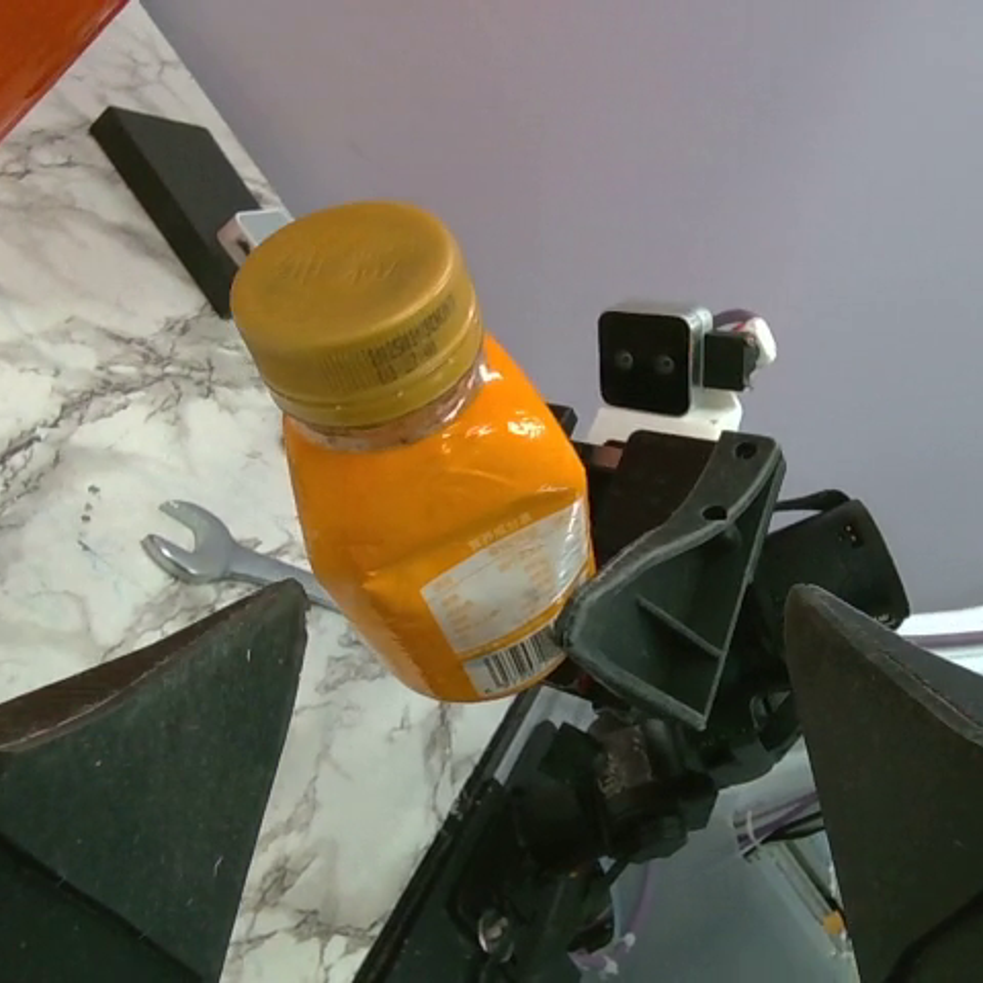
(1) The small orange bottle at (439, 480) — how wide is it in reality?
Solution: 2.2 inches or so.
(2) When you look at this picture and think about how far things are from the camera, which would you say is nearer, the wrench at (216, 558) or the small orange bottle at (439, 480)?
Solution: That's the small orange bottle.
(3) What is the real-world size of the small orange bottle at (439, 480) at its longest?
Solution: 4.6 inches end to end.
